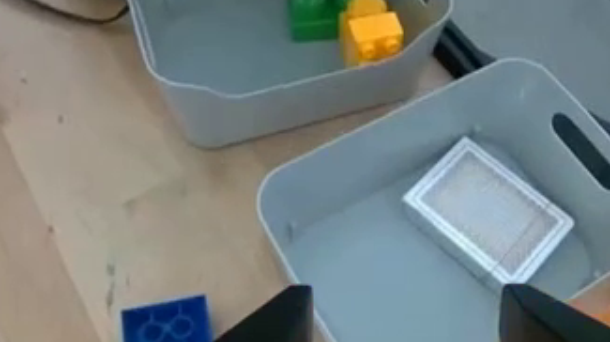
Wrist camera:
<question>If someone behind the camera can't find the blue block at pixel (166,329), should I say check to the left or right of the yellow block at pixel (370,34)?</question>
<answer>Left</answer>
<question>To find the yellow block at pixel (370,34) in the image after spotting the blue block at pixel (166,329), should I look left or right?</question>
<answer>Right</answer>
